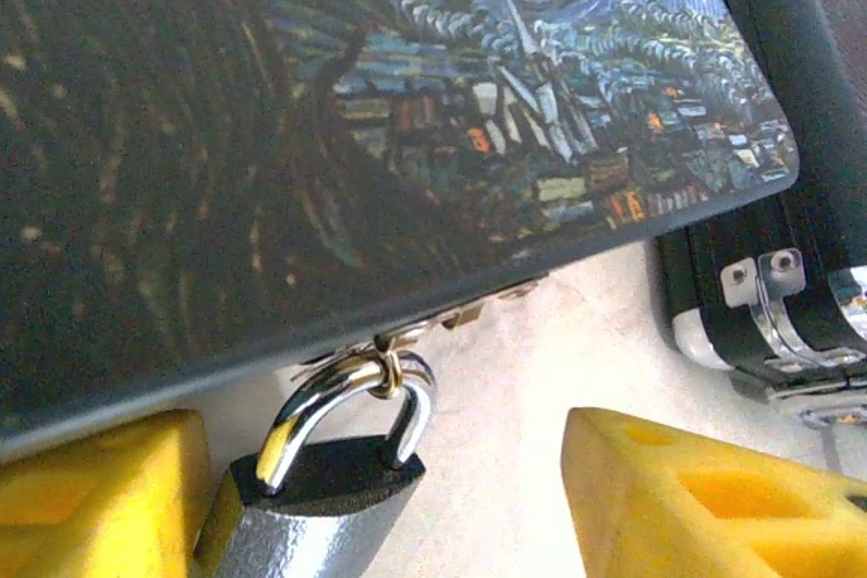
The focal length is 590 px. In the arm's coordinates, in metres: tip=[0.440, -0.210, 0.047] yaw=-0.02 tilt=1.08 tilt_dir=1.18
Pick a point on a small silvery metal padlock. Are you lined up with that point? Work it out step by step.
Small silvery metal padlock: at (321, 508)
Spot straight below the gripper: (381, 443)
Gap right in the image ~ -0.011 m
Gap up in the image ~ -0.009 m
Image right, in the arm's axes = (cos(yaw), sin(yaw)) = (cos(-0.02), sin(-0.02)) = (1.000, -0.020)
Image up, in the arm's axes = (-sin(yaw), cos(yaw)) = (0.020, 1.000)
Move = gap right * image right + gap up * image up = -0.011 * (1.000, -0.020) + (-0.009) * (0.020, 1.000) = (-0.011, -0.009) m
Goal = tip + move = (0.440, -0.210) + (-0.011, -0.009) = (0.429, -0.219) m
Length of the move = sqrt((-0.011)**2 + (-0.009)**2) = 0.014 m
Lined up (within 0.02 m)? 0.014 < 0.02, so yes
